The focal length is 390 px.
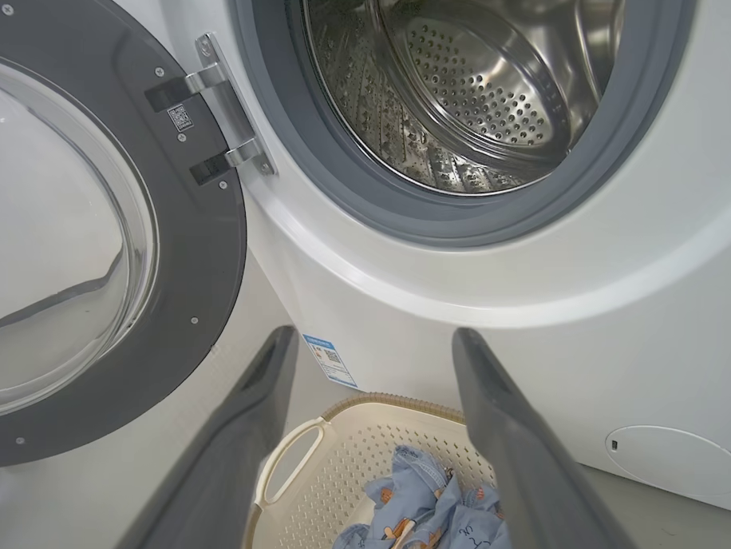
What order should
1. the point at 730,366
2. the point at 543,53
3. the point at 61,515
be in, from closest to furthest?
the point at 730,366
the point at 543,53
the point at 61,515

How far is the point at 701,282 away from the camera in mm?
221

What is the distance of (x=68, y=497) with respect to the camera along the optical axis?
0.615 metres

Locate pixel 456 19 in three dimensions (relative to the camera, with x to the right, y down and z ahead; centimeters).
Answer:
(11.5, -32.3, 49.1)

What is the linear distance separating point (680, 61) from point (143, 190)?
1.231 ft

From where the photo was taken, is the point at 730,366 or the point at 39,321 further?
the point at 39,321

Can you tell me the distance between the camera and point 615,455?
1.179 feet

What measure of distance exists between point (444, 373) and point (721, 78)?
1.092 ft

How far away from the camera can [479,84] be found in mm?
528

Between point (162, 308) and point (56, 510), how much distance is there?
0.511m

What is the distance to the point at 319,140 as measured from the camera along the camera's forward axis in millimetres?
363

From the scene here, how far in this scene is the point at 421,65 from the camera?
550mm

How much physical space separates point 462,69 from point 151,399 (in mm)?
554

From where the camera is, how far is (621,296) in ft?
0.870

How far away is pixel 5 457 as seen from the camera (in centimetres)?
34.7

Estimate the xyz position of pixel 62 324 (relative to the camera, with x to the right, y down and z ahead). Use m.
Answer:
(-0.272, 0.045, 0.340)

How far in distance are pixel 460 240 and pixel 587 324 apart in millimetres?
114

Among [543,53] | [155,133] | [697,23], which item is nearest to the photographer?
[697,23]

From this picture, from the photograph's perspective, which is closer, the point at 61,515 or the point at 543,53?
the point at 543,53

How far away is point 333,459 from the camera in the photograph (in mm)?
434

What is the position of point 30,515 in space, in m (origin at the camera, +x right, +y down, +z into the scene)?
(-0.550, 0.396, 0.605)

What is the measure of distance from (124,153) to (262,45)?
0.143 m

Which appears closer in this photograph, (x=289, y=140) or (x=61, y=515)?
(x=289, y=140)
